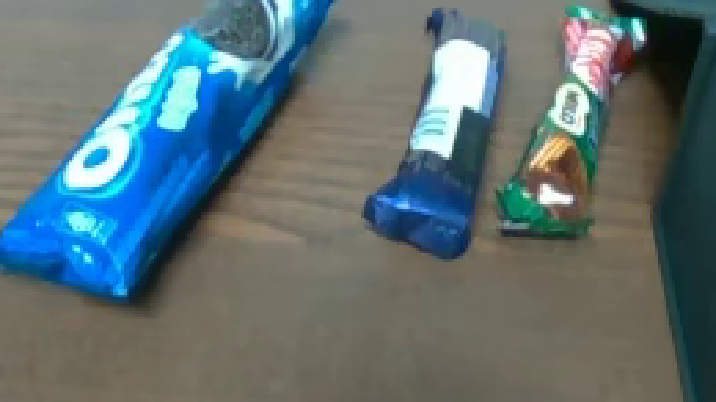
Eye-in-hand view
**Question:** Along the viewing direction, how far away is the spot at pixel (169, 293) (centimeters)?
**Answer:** Estimated at 30.3 centimeters.

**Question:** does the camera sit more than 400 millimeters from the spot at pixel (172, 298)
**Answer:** Nope.

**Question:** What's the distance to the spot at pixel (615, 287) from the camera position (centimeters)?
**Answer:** Its depth is about 30.4 centimeters.

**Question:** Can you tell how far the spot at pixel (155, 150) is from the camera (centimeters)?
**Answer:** About 30.3 centimeters from the camera.

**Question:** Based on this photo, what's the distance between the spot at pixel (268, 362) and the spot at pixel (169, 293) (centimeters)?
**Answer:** Roughly 4.6 centimeters.

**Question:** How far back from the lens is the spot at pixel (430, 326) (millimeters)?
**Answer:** The spot at pixel (430, 326) sits about 291 millimeters away.

